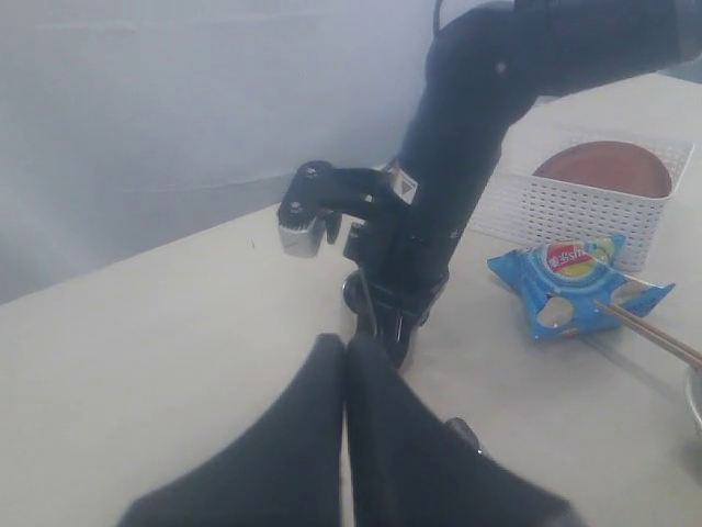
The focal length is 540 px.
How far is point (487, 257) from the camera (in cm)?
60.5
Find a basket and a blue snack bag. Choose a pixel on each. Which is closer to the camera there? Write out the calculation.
Basket: at (524, 209), depth ≈ 57.9 cm
Blue snack bag: at (559, 279), depth ≈ 48.3 cm
Depths: 48.3 < 57.9
Closer to the camera: blue snack bag
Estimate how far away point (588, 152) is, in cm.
62.8
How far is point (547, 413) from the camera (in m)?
0.434
